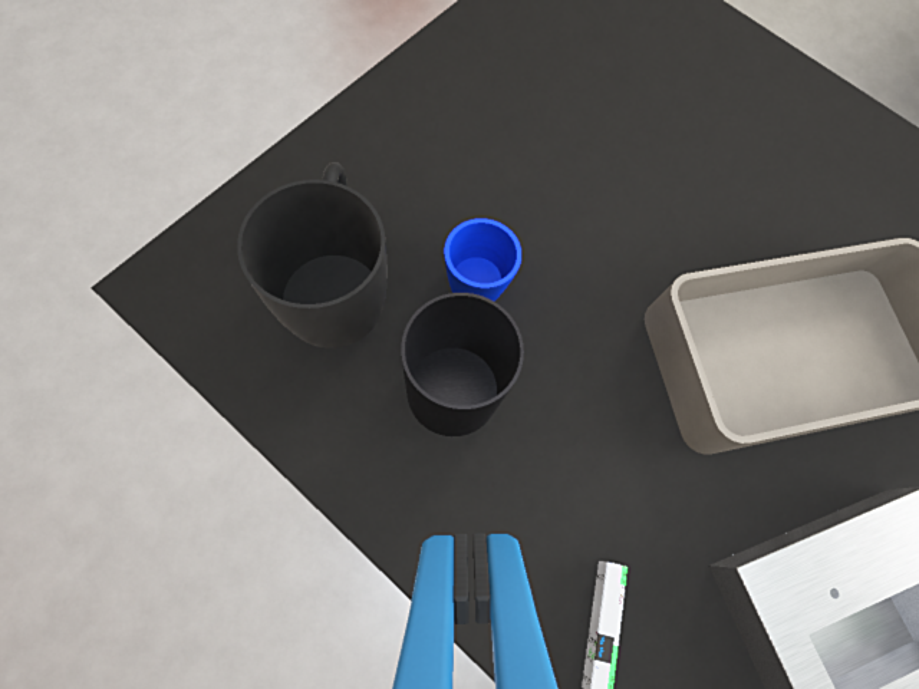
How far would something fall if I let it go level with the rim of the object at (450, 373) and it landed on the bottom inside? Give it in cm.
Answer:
9
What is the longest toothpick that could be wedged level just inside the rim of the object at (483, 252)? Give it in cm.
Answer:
5
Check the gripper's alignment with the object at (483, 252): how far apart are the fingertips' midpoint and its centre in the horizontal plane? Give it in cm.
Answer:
19
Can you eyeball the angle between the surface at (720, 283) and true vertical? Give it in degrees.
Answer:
0
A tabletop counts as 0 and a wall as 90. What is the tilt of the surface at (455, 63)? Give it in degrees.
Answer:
0
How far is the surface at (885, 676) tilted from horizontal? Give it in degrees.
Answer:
89
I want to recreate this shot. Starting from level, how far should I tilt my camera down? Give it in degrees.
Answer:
70
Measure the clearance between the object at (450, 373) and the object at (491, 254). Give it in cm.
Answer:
3
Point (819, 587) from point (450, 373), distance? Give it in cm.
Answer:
26
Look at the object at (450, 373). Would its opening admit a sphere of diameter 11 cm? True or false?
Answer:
False
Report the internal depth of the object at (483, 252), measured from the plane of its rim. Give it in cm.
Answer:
4
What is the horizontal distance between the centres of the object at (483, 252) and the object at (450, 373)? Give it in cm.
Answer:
9
